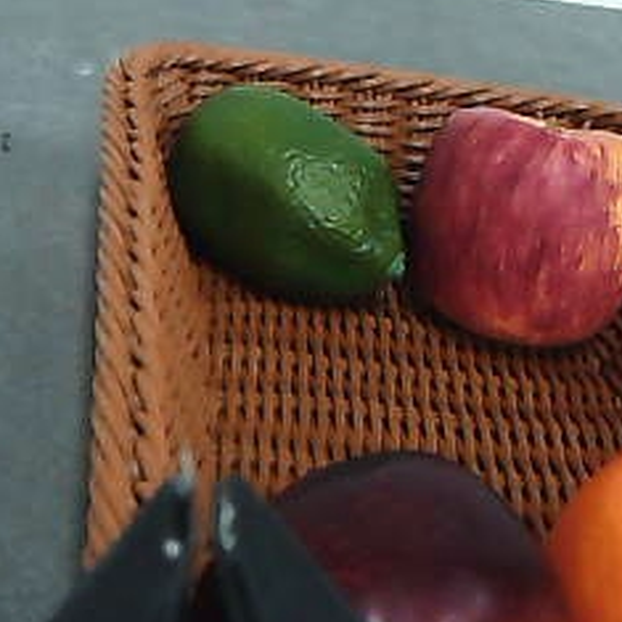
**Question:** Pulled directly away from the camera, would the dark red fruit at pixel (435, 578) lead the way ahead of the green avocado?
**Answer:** No

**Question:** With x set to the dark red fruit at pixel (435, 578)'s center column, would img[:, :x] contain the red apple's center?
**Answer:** No

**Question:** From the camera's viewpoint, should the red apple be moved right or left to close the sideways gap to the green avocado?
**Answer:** Left

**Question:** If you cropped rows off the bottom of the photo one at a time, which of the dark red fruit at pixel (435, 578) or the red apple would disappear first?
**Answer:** The dark red fruit

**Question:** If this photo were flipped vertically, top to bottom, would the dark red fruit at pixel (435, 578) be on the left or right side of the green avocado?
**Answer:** Right

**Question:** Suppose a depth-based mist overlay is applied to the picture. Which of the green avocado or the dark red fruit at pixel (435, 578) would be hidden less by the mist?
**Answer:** The dark red fruit

